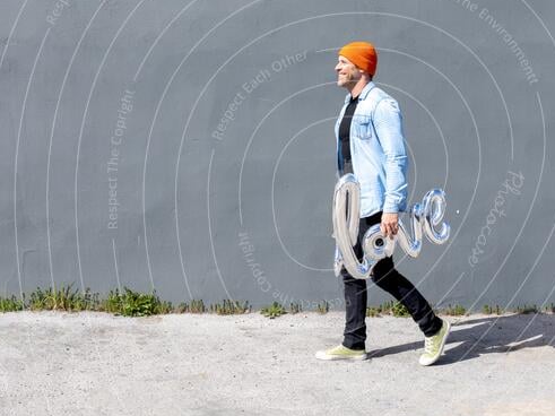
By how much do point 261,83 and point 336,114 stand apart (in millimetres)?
577

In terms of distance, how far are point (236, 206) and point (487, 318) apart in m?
1.97

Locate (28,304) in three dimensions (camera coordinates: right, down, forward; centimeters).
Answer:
(-178, 69, 850)

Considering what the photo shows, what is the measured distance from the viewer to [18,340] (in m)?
7.72

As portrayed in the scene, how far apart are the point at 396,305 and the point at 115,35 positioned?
2754 mm

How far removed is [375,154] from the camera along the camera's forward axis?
22.7 ft

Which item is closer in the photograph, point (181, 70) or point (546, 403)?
point (546, 403)

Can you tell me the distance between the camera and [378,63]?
27.2 feet

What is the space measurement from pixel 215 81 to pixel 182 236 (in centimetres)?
114

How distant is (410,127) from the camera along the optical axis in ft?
27.4

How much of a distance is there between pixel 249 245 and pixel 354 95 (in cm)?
186

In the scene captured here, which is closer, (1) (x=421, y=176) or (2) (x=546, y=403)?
(2) (x=546, y=403)

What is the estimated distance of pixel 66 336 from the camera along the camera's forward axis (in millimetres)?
7841

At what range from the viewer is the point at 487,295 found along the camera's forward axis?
843 centimetres

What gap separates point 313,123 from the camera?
839cm

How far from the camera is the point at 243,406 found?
640 centimetres

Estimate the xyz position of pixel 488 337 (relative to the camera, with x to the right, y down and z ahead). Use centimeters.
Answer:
(142, 87, 779)

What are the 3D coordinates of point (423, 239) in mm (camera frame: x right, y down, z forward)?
(1016, 217, 8134)

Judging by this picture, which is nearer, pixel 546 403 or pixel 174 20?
pixel 546 403

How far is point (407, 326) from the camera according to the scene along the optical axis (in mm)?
8040

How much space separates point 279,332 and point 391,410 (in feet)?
5.88
